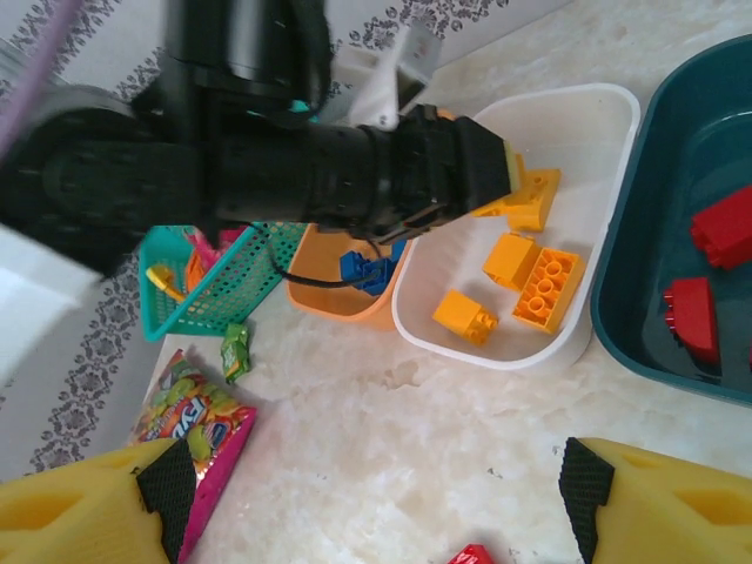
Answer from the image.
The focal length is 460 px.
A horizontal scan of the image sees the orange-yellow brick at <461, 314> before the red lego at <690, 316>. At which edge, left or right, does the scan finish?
right
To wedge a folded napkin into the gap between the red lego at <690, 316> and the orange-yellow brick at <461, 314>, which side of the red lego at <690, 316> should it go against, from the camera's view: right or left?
left
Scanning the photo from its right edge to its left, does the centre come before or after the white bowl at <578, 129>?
after
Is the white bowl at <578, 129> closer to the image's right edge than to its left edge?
yes
